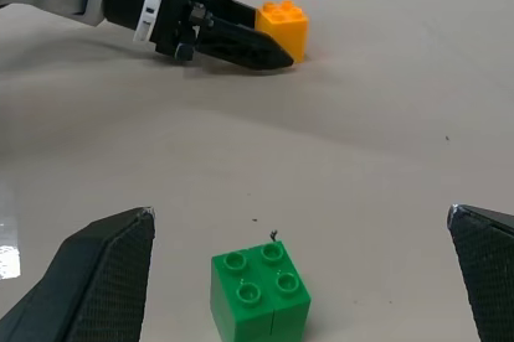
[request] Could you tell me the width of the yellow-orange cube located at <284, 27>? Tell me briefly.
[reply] I'd estimate 4.2 cm.
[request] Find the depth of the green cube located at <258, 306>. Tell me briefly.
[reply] That's 18.5 cm.
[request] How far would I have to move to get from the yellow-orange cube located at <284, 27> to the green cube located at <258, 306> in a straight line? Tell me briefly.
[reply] About 23.3 cm.
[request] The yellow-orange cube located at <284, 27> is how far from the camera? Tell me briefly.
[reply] It's 35.8 cm away.
